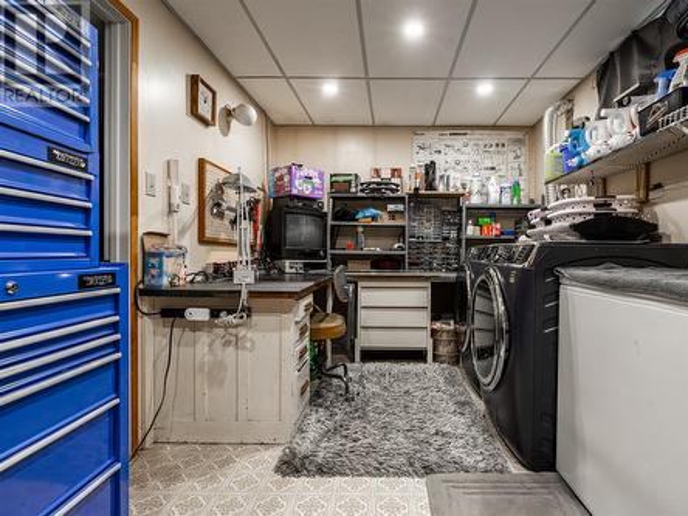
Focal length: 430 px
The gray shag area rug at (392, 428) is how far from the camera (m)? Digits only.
2.57
